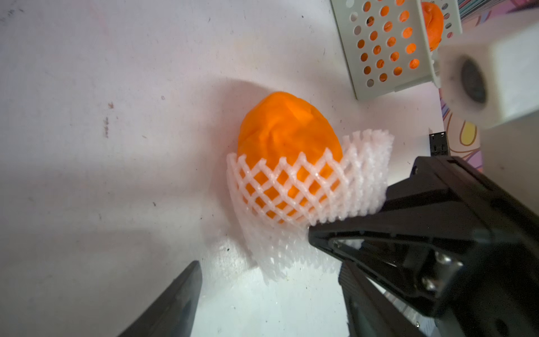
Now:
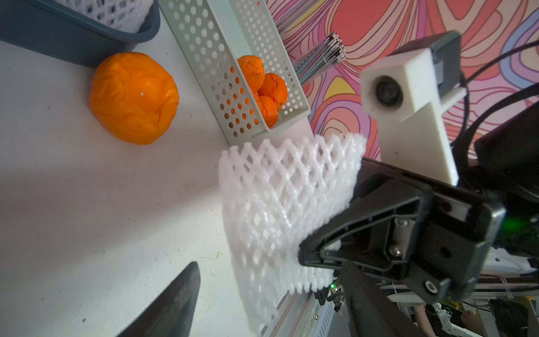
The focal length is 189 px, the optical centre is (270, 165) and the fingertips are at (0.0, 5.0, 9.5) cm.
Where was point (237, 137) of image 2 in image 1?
[372, 87]
